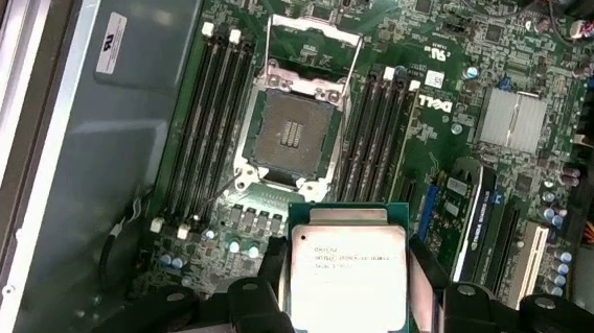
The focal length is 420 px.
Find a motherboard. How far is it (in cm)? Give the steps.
Pixel: (340, 85)
Endpoints: (176, 109), (567, 199)
Size in the image = √((567 - 176)² + (199 - 109)²) = 401 px
Real size ≈ 30.8 cm
Distance from the camera = focal length · real size / size in the image = 420 · 30.8 / 401 = 32.3 cm
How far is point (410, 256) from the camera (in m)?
0.142
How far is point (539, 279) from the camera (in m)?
0.315
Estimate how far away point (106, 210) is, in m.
0.252
